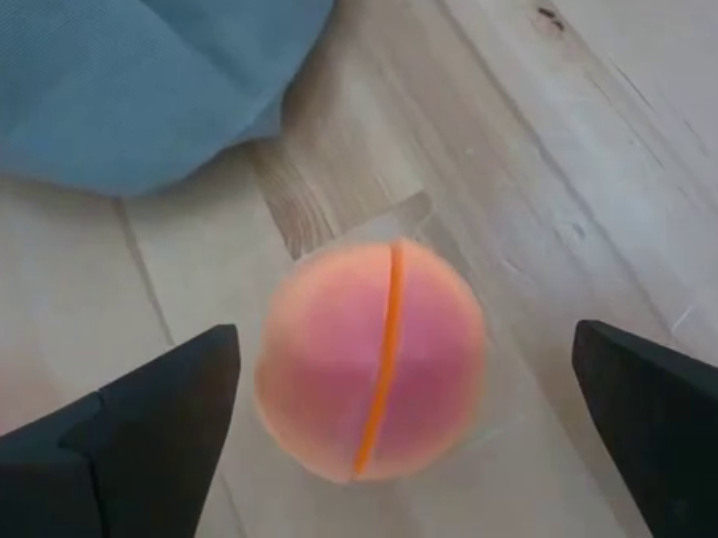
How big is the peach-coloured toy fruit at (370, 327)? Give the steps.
Actual size: about 4.8 cm
Edges: (370, 244), (370, 479)
Size in pixels = 479 - 244 = 235 px
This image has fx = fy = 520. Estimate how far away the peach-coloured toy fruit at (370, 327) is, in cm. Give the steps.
Distance = focal length * actual size / size in pixels = 520 * 4.8 / 235 = 10.6 cm
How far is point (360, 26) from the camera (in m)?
0.17
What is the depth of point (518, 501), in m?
0.13
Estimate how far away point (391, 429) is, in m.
0.10
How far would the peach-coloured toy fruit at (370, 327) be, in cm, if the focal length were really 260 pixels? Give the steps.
Distance = focal length * actual size / size in pixels = 260 * 4.8 / 235 = 5.3 cm
